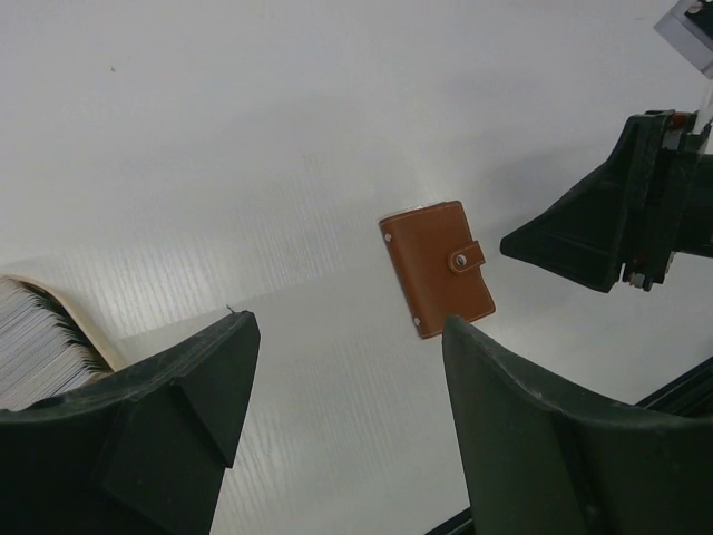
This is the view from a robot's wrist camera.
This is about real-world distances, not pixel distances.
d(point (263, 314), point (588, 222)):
22.8 centimeters
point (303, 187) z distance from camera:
34.8 centimeters
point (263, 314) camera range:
32.2 centimeters
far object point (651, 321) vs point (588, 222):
point (651, 321)
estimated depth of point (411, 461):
34.5 centimeters
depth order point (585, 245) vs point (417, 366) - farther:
point (417, 366)
